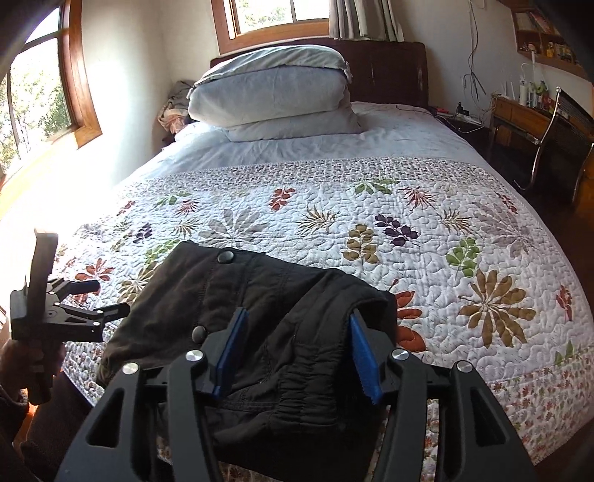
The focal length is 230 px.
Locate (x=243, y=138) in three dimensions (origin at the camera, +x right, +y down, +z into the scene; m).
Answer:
(-0.248, -0.532, 0.954)

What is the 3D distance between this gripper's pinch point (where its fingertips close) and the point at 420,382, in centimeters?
8.2

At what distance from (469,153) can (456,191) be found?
0.423m

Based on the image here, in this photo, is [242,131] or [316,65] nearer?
[316,65]

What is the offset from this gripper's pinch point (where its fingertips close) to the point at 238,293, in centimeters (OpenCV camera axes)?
(-5.9, 0.4, 9.1)

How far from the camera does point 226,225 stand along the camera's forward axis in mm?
496

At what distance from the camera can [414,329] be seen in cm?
24.1

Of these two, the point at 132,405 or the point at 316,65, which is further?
the point at 316,65

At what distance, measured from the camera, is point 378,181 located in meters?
0.524

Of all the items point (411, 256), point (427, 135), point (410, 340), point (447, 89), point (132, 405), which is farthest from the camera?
point (447, 89)

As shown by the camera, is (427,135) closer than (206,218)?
No

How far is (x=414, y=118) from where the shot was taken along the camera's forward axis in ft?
3.351

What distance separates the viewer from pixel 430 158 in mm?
590

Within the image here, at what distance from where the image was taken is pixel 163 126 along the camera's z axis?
1.599 m

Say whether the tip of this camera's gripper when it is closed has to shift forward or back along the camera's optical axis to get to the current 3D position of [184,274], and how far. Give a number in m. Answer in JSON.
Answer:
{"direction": "forward", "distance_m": 0.120}

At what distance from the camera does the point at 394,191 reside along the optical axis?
0.475m

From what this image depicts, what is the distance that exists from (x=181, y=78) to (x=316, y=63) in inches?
69.48

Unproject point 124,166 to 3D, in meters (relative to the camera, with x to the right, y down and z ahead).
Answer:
(-1.392, -0.695, 1.349)

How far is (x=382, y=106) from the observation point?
127.8 centimetres

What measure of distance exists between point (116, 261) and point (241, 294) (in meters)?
0.449

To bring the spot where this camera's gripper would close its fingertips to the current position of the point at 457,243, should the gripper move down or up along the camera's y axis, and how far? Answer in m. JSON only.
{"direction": "up", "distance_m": 0.053}

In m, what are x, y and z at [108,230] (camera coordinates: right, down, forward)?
(-0.617, -0.073, 0.556)

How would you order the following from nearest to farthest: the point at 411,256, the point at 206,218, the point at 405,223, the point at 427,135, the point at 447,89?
the point at 411,256 < the point at 405,223 < the point at 206,218 < the point at 427,135 < the point at 447,89

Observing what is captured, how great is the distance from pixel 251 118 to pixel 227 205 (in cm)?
53.6

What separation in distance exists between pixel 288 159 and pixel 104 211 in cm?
77.7

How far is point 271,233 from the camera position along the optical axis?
445mm

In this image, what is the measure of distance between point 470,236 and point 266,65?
3.270 feet
